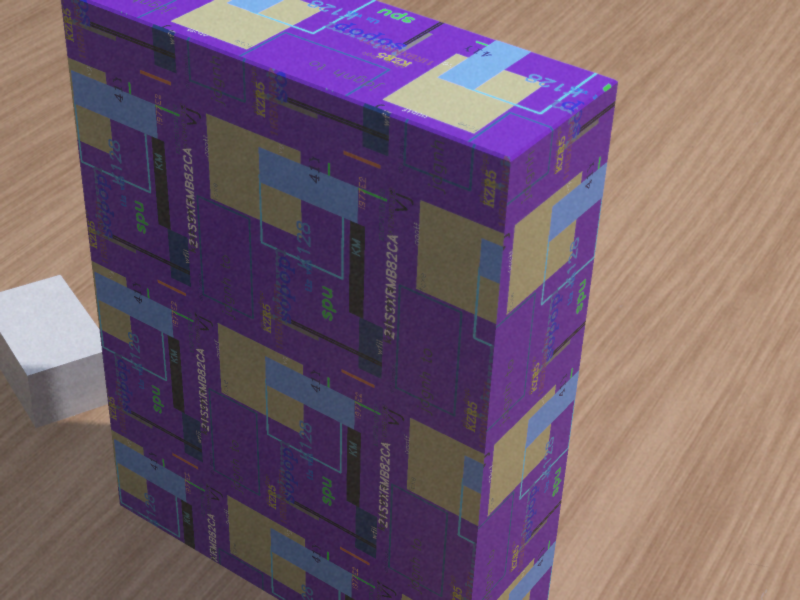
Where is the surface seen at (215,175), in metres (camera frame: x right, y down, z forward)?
(-0.057, -0.038, 0.435)

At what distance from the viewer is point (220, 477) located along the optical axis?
1.682 feet

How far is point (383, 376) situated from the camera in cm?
43.2

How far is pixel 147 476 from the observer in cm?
54.3

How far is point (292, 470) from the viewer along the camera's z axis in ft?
1.588

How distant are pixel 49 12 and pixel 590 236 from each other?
613 mm

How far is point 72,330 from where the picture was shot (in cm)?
61.2

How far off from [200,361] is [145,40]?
0.384 ft

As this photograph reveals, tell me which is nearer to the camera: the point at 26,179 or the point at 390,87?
the point at 390,87

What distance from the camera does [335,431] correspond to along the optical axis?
459 mm

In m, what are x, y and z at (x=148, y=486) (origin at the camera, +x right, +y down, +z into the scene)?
(-0.097, 0.072, 0.546)

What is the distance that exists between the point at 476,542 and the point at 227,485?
11.1 cm

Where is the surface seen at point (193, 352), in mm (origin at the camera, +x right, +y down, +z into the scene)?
(-71, 18, 486)

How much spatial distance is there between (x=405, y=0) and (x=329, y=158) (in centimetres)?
59.5

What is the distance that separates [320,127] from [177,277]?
9.9 cm

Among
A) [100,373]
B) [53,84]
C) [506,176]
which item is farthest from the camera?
[53,84]

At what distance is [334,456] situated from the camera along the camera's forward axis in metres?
0.466

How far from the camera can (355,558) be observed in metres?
0.486

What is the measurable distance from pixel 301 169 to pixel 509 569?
0.160 m

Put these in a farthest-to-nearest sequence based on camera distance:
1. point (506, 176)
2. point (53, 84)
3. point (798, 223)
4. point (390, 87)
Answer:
1. point (53, 84)
2. point (798, 223)
3. point (390, 87)
4. point (506, 176)

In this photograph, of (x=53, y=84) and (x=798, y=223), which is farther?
(x=53, y=84)

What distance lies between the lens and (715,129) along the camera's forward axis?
2.744 feet
